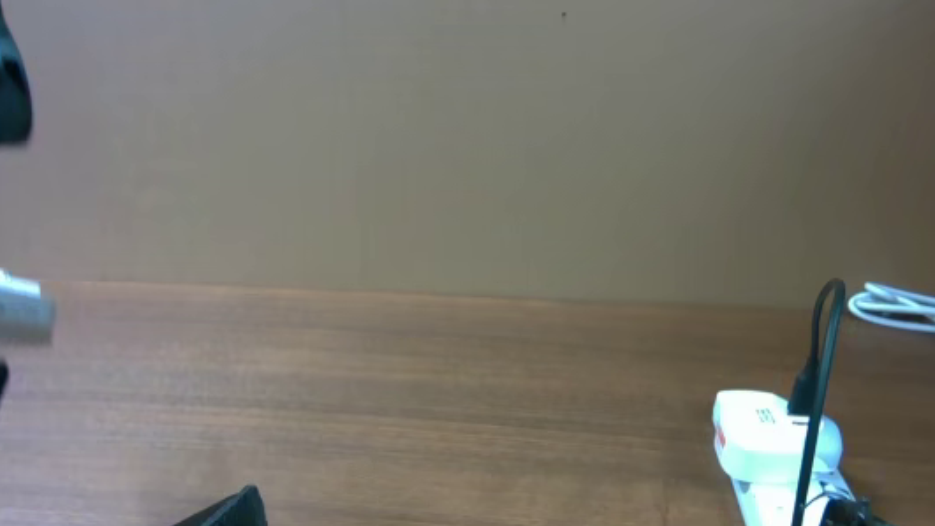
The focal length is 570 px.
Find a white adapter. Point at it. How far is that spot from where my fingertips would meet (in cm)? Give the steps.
Where the fingertips would meet: at (540, 525), depth ≈ 9.5 cm
White adapter: at (16, 305), depth ≈ 26.7 cm
Ahead = object depth − fingertip depth = 26.7 − 9.5 = 17.2 cm
Right of the fingertips ≈ -24.7 cm
Down from the fingertips ≈ -4.0 cm
Distance = √(ahead² + right² + down²) = √(17.2² + (-24.7)² + (-4.0)²) = 30.4 cm
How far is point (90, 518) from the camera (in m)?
0.34
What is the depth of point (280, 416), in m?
0.43
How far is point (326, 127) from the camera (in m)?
0.57
